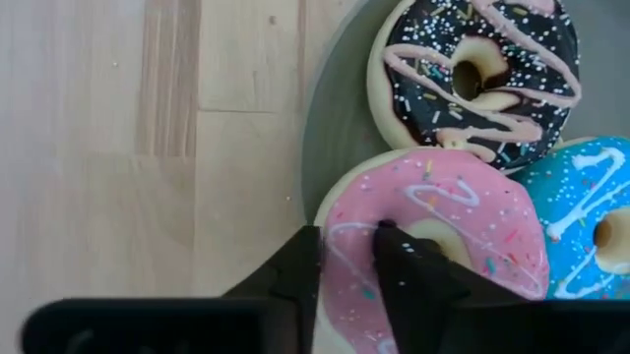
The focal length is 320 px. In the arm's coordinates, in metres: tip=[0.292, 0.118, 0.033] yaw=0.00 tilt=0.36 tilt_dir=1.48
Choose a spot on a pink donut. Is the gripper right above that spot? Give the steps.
Pink donut: pixel (433, 236)
Spot straight below the gripper: (347, 232)
Gap right in the picture: about 0.024 m
Gap up in the picture: about 0.002 m
Picture right, in the arm's axes = (cos(yaw), sin(yaw)) = (cos(0.00), sin(0.00)) = (1.000, 0.000)
Picture up, in the arm's axes = (-sin(yaw), cos(yaw)) = (0.000, 1.000)
Move = gap right * picture right + gap up * picture up = 0.024 * (1.000, 0.000) + 0.002 * (0.000, 1.000) = (0.024, 0.002) m
Target = tip + move = (0.292, 0.118) + (0.024, 0.002) = (0.316, 0.120) m
Length of the move = sqrt(0.024^2 + 0.002^2) = 0.024 m
Lined up (within 0.02 m)? 0.024 >= 0.02, so no
